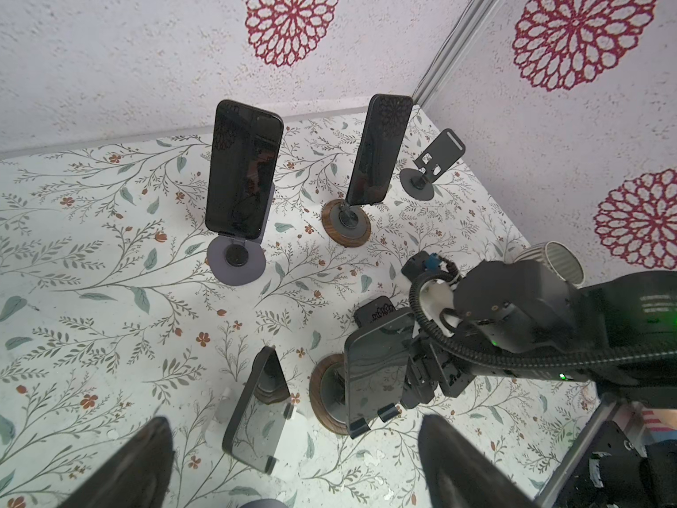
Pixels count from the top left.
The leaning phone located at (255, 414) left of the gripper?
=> Yes.
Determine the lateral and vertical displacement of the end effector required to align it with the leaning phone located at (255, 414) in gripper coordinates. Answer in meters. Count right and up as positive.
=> (-0.031, -0.103)
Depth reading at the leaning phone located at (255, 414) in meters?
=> 0.218
